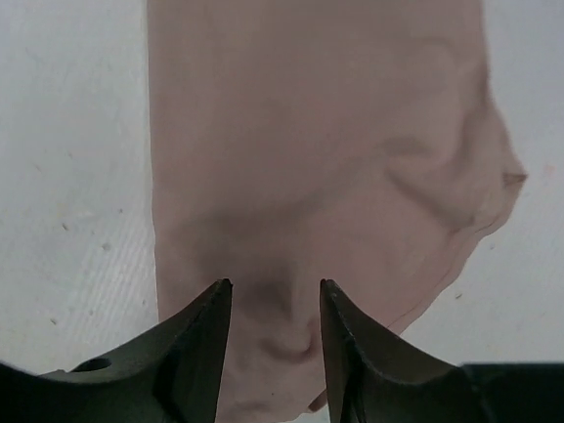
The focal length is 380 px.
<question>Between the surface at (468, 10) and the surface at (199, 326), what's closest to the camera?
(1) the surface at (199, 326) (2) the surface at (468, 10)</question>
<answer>(1) the surface at (199, 326)</answer>
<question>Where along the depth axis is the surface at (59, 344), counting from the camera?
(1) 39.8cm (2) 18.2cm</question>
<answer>(2) 18.2cm</answer>
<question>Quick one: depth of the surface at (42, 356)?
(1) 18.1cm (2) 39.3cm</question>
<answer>(1) 18.1cm</answer>
